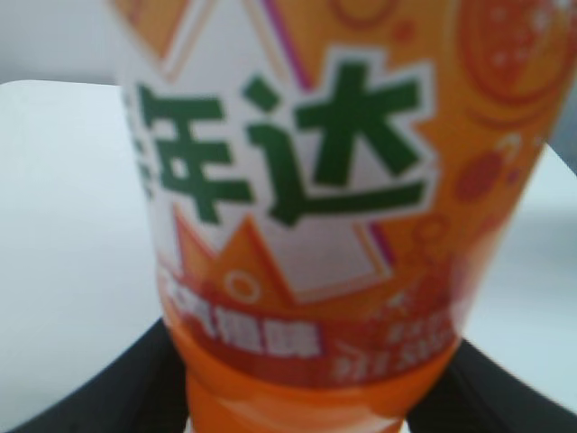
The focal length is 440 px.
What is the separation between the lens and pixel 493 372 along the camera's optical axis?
82 millimetres

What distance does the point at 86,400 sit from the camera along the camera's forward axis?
0.075 m

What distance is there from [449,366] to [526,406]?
16 millimetres

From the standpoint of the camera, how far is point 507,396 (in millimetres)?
74

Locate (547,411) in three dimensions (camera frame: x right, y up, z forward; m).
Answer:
(0.040, -0.032, 0.069)

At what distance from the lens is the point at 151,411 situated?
0.274 feet

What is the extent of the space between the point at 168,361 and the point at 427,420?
2.23 inches

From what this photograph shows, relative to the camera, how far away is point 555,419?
0.220 ft

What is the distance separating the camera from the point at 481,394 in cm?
7.5

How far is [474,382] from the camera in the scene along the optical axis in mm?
79

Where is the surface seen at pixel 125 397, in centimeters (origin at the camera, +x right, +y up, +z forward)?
(-2.8, -3.3, 7.6)

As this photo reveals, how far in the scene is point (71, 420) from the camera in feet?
0.226
